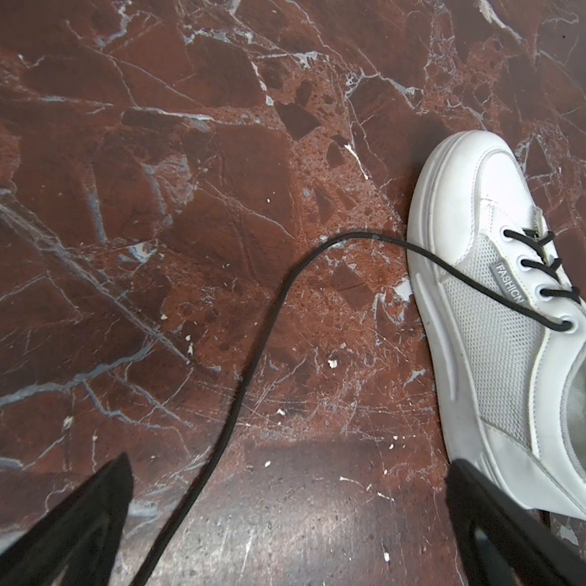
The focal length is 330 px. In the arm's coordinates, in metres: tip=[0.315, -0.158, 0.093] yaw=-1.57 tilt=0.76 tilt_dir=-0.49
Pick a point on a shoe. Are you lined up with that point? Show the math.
Shoe: at (524, 381)
Spot straight below the gripper: (216, 426)
Offset right in the picture ≈ 0.161 m
Offset up in the picture ≈ 0.019 m
Picture right, in the arm's axes = (cos(yaw), sin(yaw)) = (cos(-1.57), sin(-1.57)) = (0.001, -1.000)
Picture up, in the arm's axes = (-sin(yaw), cos(yaw)) = (1.000, 0.001)
Move = offset right × picture right + offset up × picture up = 0.161 × (0.001, -1.000) + 0.019 × (1.000, 0.001) = (0.019, -0.161) m
New position = tip + move = (0.315, -0.158) + (0.019, -0.161) = (0.334, -0.319) m
Length of the move = √(0.019² + (-0.161)²) = 0.162 m
Lined up (within 0.02 m)? 0.162 ≥ 0.02, so no
